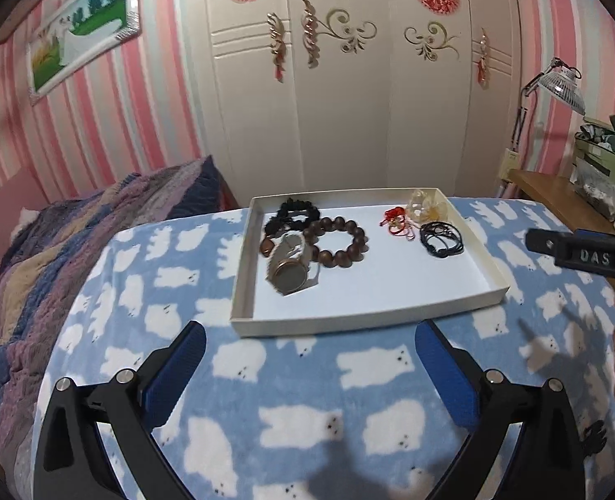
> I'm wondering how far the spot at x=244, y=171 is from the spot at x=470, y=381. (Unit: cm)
Roughly 114.6 centimetres.
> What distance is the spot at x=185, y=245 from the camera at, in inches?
Close to 14.9 inches.
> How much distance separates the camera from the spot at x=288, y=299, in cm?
29.5 centimetres from the camera.
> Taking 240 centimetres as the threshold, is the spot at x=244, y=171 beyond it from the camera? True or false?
false
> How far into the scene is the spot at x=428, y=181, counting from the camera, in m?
1.150 metres or so.
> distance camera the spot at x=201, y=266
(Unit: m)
About 0.342 metres.
